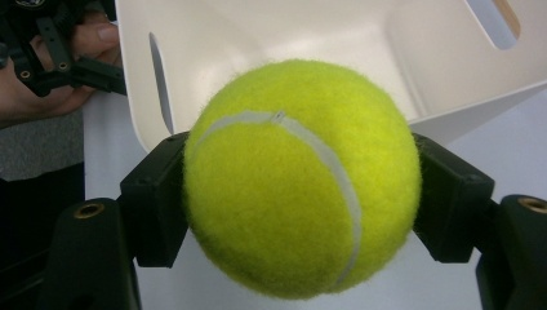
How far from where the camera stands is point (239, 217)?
66 mm

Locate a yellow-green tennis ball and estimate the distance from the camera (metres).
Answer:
(299, 177), 0.062 metres

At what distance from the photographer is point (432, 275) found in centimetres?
24.6

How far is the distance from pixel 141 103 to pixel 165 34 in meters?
0.11

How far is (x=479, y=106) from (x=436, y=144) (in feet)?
0.25

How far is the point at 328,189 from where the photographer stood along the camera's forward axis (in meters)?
0.06

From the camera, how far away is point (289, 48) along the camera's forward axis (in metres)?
0.31

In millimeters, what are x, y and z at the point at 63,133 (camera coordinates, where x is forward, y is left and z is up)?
(1066, 801, 80)

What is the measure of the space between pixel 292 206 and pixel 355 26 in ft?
1.01

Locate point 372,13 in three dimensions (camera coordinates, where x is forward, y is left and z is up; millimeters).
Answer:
(310, -110, 157)

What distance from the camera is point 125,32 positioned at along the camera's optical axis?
0.16 meters

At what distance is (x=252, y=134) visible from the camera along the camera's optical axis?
64 mm

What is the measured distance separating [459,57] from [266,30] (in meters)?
0.19

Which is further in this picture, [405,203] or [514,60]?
[514,60]

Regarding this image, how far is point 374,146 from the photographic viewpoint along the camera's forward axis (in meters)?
0.06

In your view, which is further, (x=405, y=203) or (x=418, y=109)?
(x=418, y=109)

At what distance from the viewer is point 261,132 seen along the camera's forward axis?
0.06 meters

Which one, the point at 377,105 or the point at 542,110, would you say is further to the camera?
the point at 542,110
